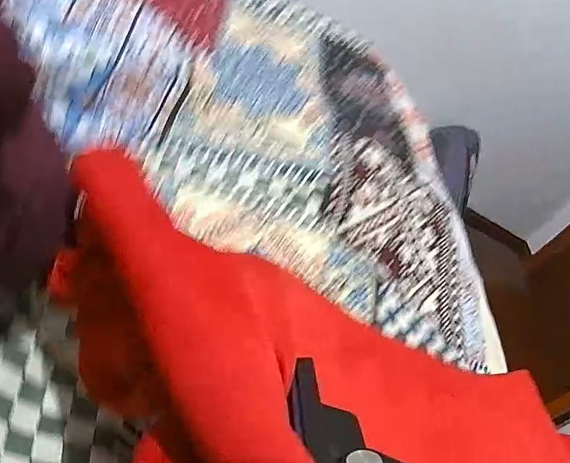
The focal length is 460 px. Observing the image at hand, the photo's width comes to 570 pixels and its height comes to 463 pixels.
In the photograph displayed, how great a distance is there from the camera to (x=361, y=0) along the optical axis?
4.030ft

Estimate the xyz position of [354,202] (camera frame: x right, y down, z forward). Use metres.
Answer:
(0.072, -0.030, 0.472)

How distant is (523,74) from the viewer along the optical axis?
1.403m

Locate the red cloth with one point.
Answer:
[238,374]

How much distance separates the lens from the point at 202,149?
16.47 inches

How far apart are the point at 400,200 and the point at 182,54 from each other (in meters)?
0.301

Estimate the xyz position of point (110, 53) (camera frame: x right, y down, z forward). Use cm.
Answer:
(-16.6, -17.4, 39.6)

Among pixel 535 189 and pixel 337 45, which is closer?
pixel 337 45

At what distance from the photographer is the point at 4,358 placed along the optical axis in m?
0.198

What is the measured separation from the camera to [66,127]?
38.3 cm

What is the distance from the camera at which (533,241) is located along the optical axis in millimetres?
2031

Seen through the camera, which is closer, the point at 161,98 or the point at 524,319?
the point at 161,98

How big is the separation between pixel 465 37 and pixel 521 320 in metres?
1.149

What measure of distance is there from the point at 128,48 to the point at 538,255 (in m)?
2.115

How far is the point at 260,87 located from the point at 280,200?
17.0 centimetres

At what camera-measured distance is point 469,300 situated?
54.9cm

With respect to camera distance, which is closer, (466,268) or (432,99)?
(466,268)

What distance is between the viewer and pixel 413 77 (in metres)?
1.425
